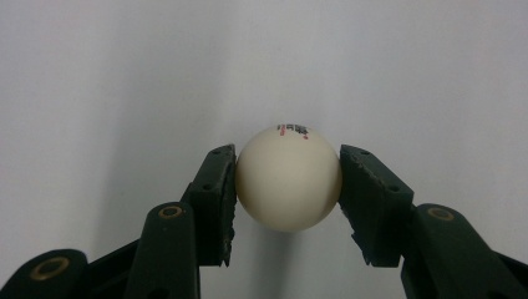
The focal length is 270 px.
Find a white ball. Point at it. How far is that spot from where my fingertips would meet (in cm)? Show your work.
Where the fingertips would meet: pixel (287, 167), depth ≈ 11.4 cm
White ball: pixel (288, 168), depth ≈ 7.6 cm
Ahead = object depth - fingertip depth = 7.6 - 11.4 = -3.8 cm
Right of the fingertips ≈ -0.3 cm
Down from the fingertips ≈ -0.2 cm
Straight-line distance = √(ahead² + right² + down²) = √((-3.8)² + (-0.3)² + (-0.2)²) = 3.8 cm
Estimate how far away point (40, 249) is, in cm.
15.0
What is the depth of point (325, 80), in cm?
14.4
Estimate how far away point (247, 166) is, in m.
0.081
